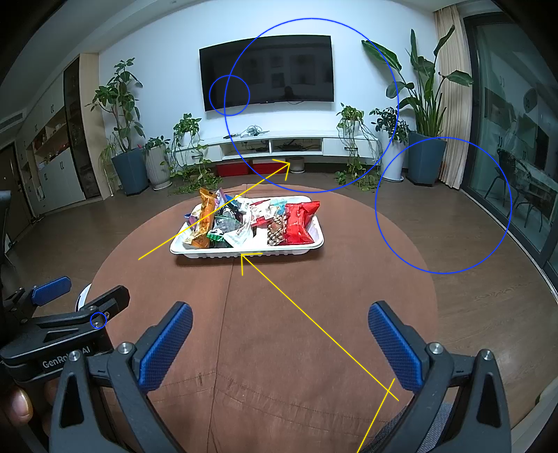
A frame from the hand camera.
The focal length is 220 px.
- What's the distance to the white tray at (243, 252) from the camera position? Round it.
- 36 cm
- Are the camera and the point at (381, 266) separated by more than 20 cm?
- Yep
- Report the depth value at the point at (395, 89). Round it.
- 124 cm
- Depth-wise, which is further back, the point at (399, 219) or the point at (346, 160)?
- The point at (346, 160)
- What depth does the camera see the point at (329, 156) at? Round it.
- 189 cm
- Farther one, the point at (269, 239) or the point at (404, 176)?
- The point at (404, 176)
